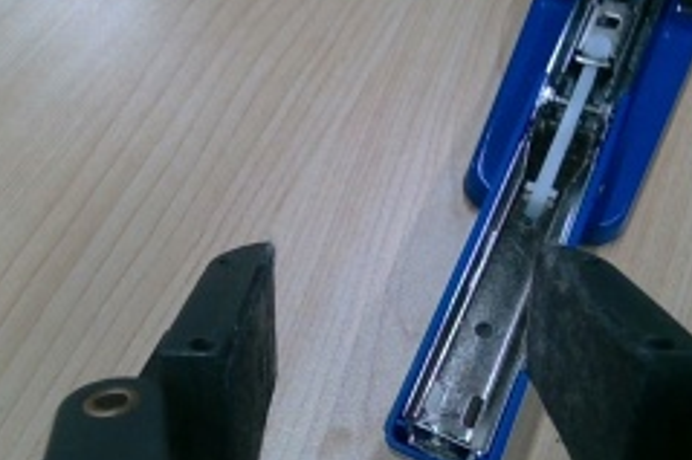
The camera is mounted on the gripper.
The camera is 177 mm above the tabletop.
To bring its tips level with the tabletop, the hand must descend 71 mm.
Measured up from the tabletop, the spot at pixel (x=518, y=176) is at 32 mm.
